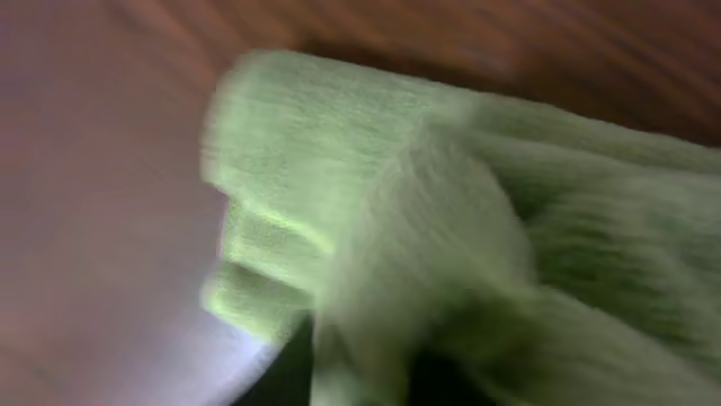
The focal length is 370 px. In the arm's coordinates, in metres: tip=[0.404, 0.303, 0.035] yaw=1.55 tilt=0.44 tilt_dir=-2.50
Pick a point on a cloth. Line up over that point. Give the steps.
Cloth: pixel (484, 227)
Where the gripper would land: (356, 335)
Error right in the image ≈ 0.031 m
Error up in the image ≈ 0.029 m
Image right, in the arm's axes = (cos(yaw), sin(yaw)) = (cos(1.55), sin(1.55)) = (0.021, 1.000)
Image up, in the arm's axes = (-sin(yaw), cos(yaw)) = (-1.000, 0.021)
Move = error right × image right + error up × image up = 0.031 × (0.021, 1.000) + 0.029 × (-1.000, 0.021) = (-0.028, 0.032) m
New position = tip + move = (0.404, 0.303) + (-0.028, 0.032) = (0.376, 0.335) m
Distance to move = √((-0.028)² + 0.032²) = 0.043 m
Lined up to begin with (within 0.02 m)? 0.043 ≥ 0.02, so no
